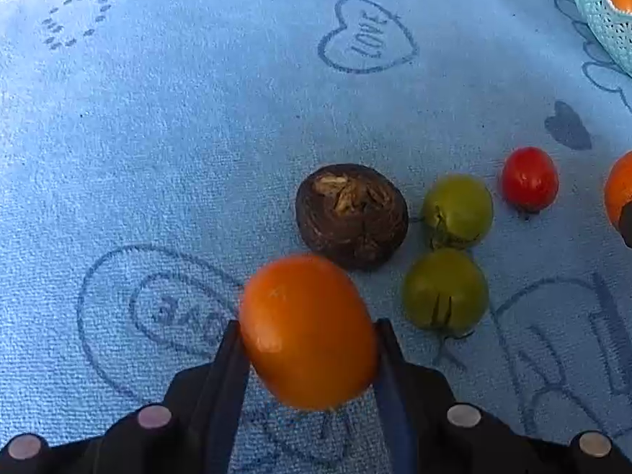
Suppose a haze effect is added that grows stronger toward the top of the picture; which of the red tomato @ column 527, row 174 or the oval orange fruit @ column 307, row 327 looks hazier?

the red tomato

Suppose the red tomato @ column 527, row 174 and the oval orange fruit @ column 307, row 327 trade spots. Would the red tomato @ column 527, row 174 then be the one farther right in the image?

no

If you were moving the blue patterned cloth @ column 47, row 206 instead, would you move it right or left, as the camera sees it, to put it dead centre?

right

If you ran a tape measure from the lens to each object, which of the red tomato @ column 527, row 174 or the oval orange fruit @ column 307, row 327 would give the larger reading?

the red tomato

Using only one horizontal arrow key, which one, left or right, walks a crosshair from the red tomato @ column 527, row 174 onto the oval orange fruit @ column 307, row 327?

left

